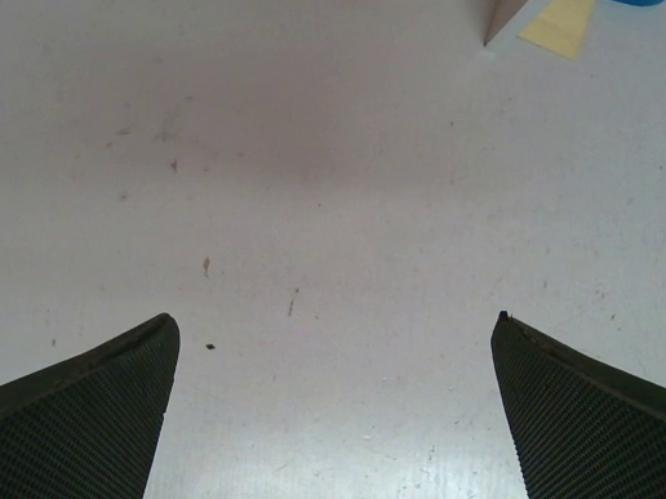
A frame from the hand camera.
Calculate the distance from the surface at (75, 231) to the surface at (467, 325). 24.5 centimetres
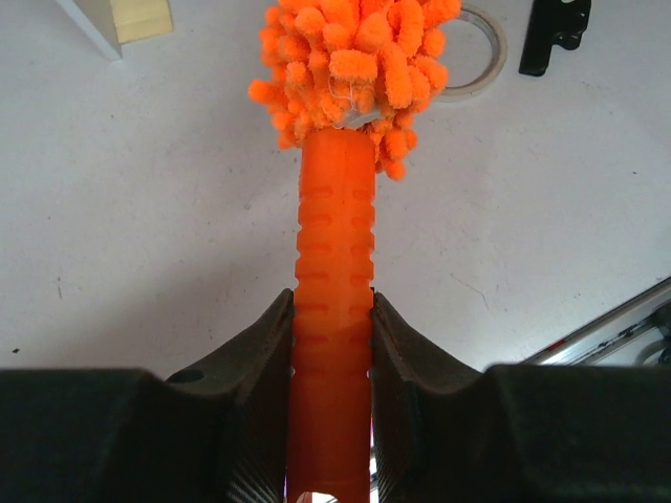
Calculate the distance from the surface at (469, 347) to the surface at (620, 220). 15.3 centimetres
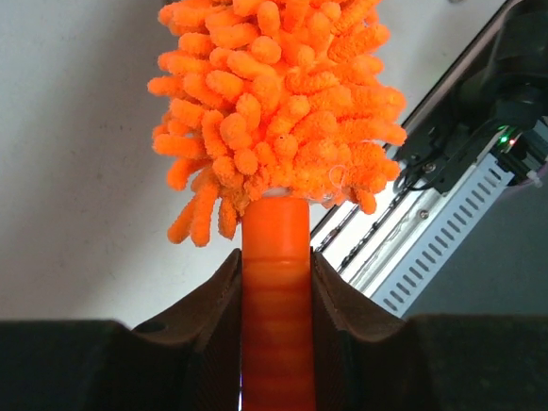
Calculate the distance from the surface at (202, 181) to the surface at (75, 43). 35.4 centimetres
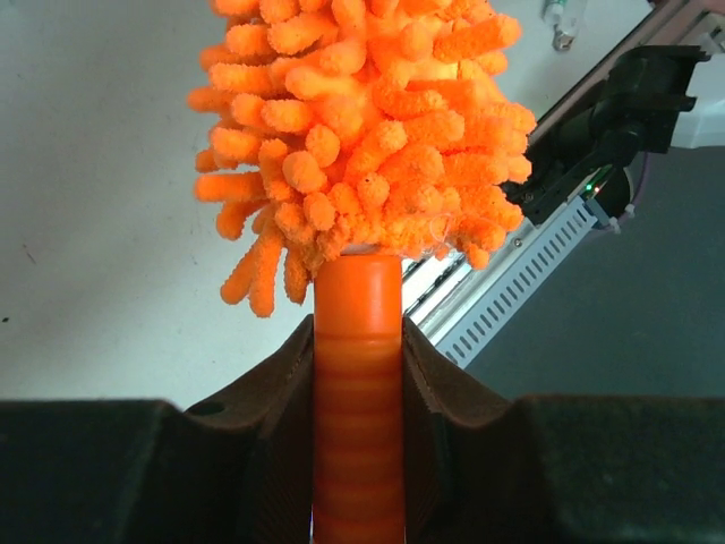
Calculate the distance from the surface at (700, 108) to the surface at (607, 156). 8.1 centimetres
